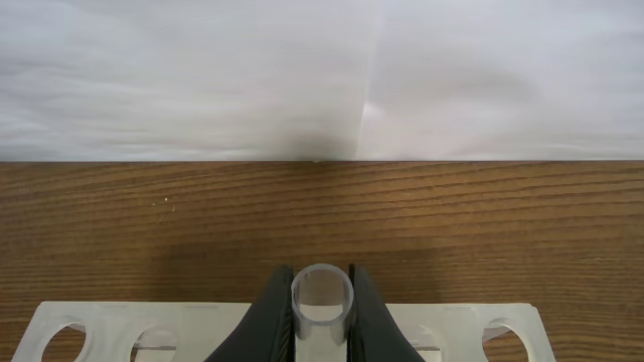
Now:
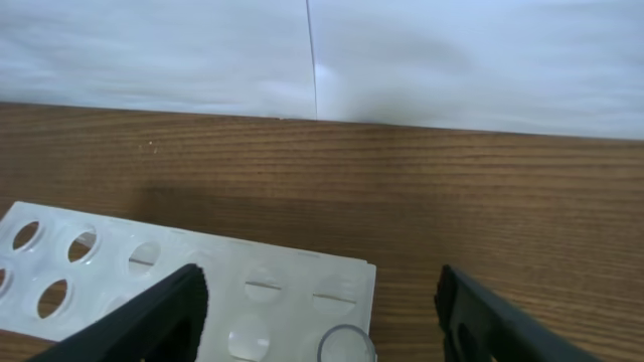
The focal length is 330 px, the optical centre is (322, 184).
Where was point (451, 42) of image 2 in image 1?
[514, 73]
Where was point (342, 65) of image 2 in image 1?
[394, 101]
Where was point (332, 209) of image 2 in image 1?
[397, 260]
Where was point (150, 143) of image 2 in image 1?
[165, 199]
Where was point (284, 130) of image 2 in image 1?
[321, 174]
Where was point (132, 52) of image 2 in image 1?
[149, 97]
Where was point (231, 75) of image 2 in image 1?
[266, 118]
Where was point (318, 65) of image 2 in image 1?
[367, 103]
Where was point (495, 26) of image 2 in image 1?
[563, 55]
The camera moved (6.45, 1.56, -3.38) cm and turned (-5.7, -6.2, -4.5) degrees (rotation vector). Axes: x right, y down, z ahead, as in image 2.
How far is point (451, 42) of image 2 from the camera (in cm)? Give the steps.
Same point in image 1: (514, 73)
Lens distortion: small
Without the rotation = (514, 73) rotated by (5.7, 6.2, 4.5) degrees = (585, 44)
Shift in x = 585 - 451 = 134 px
Pixels from centre = 585 - 322 = 263 px
Depth = (focal length * move right - pixels from centre * move ahead) / shift = (330 * 6.45 - 263 * (-3.38)) / 134 = (2128.5 - (-888.94)) / 134 = 3017.44 / 134 = 22.5 cm
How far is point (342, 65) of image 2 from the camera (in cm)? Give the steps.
Same point in image 1: (394, 101)
Lens distortion: small
Without the rotation = (394, 101) rotated by (5.7, 6.2, 4.5) degrees = (443, 70)
Shift in x = 443 - 342 = 101 px
Pixels from centre = 443 - 322 = 121 px
Depth = (focal length * move right - pixels from centre * move ahead) / shift = (330 * 6.45 - 121 * (-3.38)) / 101 = (2128.5 - (-408.98)) / 101 = 2537.48 / 101 = 25.1 cm
